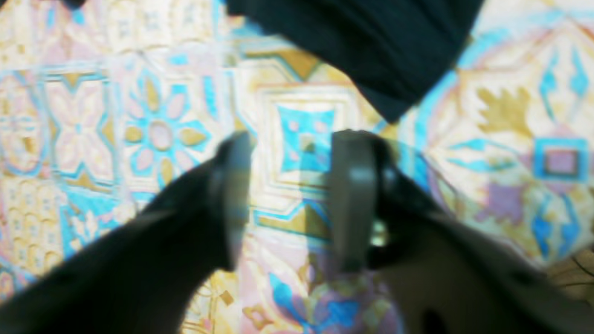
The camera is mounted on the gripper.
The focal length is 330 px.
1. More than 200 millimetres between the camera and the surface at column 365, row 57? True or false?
False
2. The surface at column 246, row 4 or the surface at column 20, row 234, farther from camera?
The surface at column 20, row 234 is further away.
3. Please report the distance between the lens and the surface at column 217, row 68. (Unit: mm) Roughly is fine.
It's about 162 millimetres away.
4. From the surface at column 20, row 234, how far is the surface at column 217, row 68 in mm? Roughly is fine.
Roughly 276 millimetres in a straight line.
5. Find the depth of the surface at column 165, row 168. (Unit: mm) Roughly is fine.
Roughly 189 millimetres.
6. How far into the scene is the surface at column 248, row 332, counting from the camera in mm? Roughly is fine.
Somewhere near 173 millimetres.
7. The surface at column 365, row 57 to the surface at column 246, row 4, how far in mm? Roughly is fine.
Looks like 62 millimetres.
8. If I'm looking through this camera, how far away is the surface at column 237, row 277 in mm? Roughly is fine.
173 millimetres from the camera.
